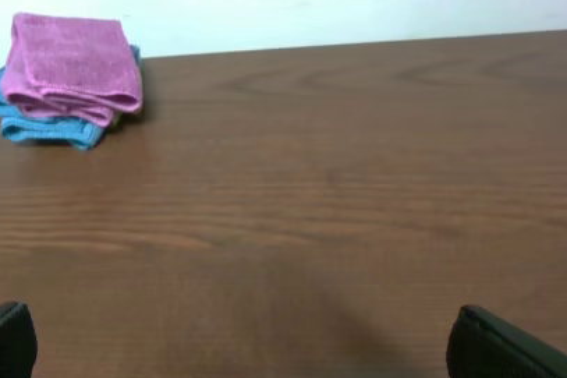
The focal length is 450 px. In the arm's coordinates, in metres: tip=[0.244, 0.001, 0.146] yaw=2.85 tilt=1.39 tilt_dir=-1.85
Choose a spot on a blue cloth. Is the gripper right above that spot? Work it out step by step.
Blue cloth: pixel (21, 127)
Going straight down, the gripper lands: below the picture
Gap right in the picture ≈ -0.218 m
Gap up in the picture ≈ 0.313 m
Picture right, in the arm's axes = (cos(yaw), sin(yaw)) = (cos(2.85), sin(2.85)) = (-0.958, 0.287)
Picture up, in the arm's axes = (-sin(yaw), cos(yaw)) = (-0.287, -0.958)
Move = gap right × picture right + gap up × picture up = -0.218 × (-0.958, 0.287) + 0.313 × (-0.287, -0.958) = (0.119, -0.362) m
New position = tip + move = (0.244, 0.001) + (0.119, -0.362) = (0.363, -0.361) m
Distance to move = √(0.119² + (-0.362)²) = 0.381 m
Lined up (within 0.02 m)? 0.381 ≥ 0.02, so no
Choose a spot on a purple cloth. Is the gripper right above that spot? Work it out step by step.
Purple cloth: pixel (71, 76)
Going straight down, the gripper lands: below the picture
Gap right in the picture ≈ -0.162 m
Gap up in the picture ≈ 0.329 m
Picture right, in the arm's axes = (cos(yaw), sin(yaw)) = (cos(2.85), sin(2.85)) = (-0.958, 0.287)
Picture up, in the arm's axes = (-sin(yaw), cos(yaw)) = (-0.287, -0.958)
Move = gap right × picture right + gap up × picture up = -0.162 × (-0.958, 0.287) + 0.329 × (-0.287, -0.958) = (0.061, -0.362) m
New position = tip + move = (0.244, 0.001) + (0.061, -0.362) = (0.305, -0.361) m
Distance to move = √(0.061² + (-0.362)²) = 0.367 m
Lined up (within 0.02 m)? 0.367 ≥ 0.02, so no
